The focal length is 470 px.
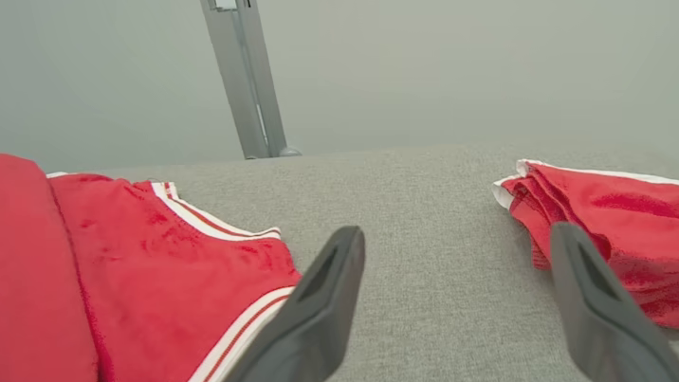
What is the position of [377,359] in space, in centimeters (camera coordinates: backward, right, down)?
(-24.3, 2.0, 8.9)

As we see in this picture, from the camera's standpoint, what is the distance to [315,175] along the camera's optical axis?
441mm

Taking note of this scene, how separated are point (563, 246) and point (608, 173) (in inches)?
11.17

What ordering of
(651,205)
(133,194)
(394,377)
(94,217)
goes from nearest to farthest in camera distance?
(394,377) → (651,205) → (94,217) → (133,194)

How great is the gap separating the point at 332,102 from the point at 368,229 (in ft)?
1.573

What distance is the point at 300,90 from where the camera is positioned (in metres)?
0.787

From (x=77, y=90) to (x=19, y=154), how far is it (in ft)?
0.552

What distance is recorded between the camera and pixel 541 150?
0.446 m

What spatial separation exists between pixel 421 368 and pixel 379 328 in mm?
35

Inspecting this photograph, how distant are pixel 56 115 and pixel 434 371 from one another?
2.651ft

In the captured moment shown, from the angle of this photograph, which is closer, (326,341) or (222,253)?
(326,341)

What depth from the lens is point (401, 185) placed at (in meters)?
0.402

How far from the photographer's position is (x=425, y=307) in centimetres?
26.9

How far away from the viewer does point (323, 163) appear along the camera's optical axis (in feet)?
1.532

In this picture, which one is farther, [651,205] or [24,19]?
[24,19]

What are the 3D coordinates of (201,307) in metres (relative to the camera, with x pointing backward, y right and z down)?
(-0.271, -0.074, 0.064)

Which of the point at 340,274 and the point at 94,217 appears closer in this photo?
the point at 340,274

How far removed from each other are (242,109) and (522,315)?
0.640 metres

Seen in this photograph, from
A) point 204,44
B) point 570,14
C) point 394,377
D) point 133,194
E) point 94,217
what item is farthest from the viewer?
point 204,44

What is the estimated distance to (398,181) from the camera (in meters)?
0.410

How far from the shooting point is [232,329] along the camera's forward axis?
245 mm

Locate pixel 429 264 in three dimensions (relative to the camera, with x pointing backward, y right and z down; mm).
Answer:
(-301, 58, 49)

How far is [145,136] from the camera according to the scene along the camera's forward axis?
83.9 centimetres
